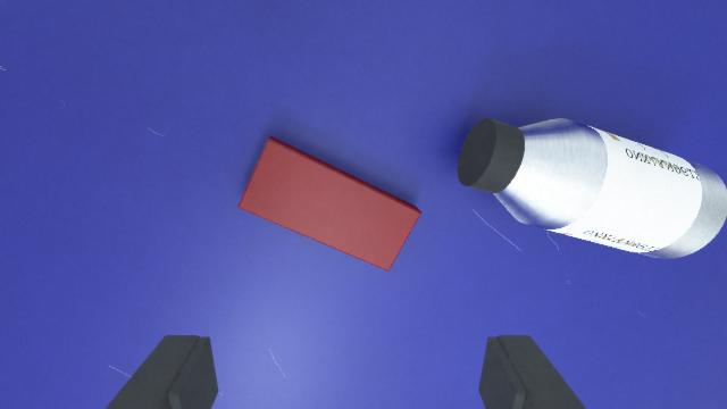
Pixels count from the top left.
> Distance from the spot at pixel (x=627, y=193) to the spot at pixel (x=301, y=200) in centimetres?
13.4
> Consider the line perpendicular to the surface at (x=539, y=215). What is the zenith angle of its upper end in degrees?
55
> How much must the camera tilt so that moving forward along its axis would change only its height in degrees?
18
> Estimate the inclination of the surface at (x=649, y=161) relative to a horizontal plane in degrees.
42
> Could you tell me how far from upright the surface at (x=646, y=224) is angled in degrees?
71
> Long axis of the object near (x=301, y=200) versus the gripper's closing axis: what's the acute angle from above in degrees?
26
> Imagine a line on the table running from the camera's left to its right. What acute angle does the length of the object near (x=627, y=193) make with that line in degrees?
16
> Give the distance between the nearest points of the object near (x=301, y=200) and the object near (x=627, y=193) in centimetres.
2.3
